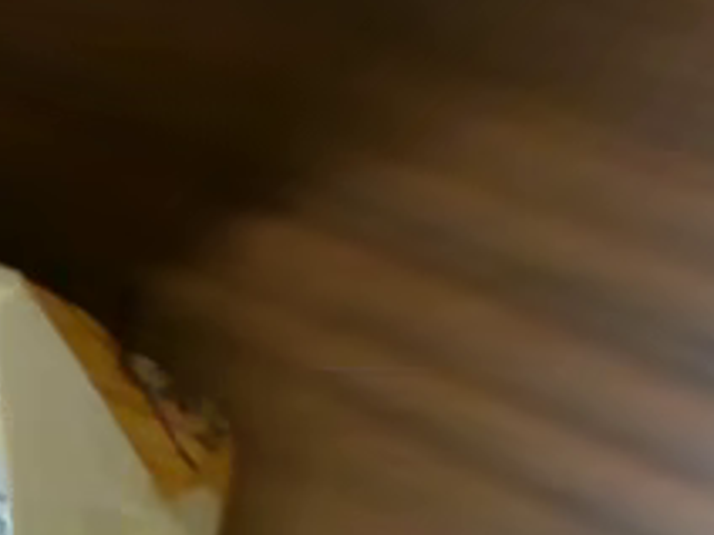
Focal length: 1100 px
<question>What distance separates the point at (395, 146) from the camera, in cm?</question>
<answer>10.4 cm or so.</answer>
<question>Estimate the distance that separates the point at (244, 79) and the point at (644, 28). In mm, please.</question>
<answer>35 mm or so.</answer>
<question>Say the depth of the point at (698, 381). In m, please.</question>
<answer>0.104 m.</answer>
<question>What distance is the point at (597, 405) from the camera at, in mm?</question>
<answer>It's roughly 108 mm from the lens.</answer>
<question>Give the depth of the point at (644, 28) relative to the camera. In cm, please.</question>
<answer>I'd estimate 9.4 cm.</answer>
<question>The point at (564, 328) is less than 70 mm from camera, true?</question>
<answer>No</answer>
